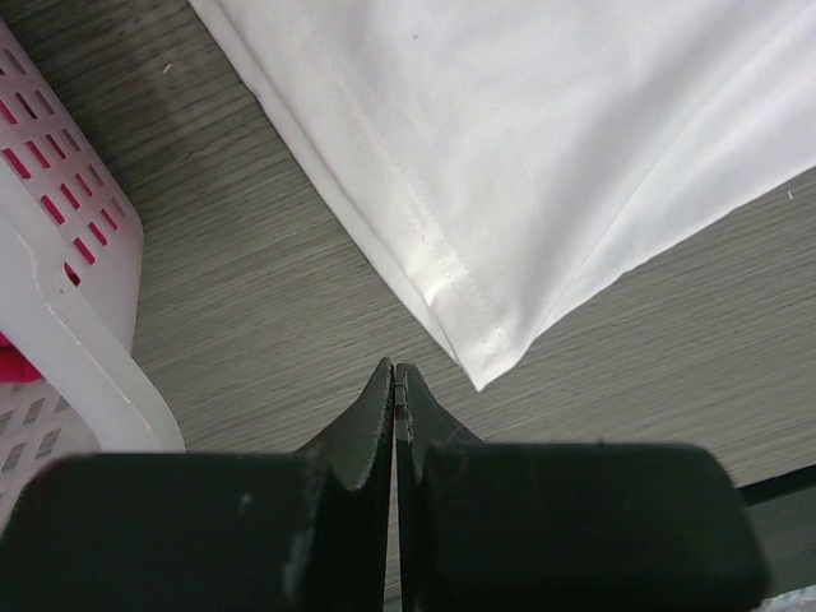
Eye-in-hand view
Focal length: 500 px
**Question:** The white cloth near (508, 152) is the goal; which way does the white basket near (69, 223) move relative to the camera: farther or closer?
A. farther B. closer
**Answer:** A

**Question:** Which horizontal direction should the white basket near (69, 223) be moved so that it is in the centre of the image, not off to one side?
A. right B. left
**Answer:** A

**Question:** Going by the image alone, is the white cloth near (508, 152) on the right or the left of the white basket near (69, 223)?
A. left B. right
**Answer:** B

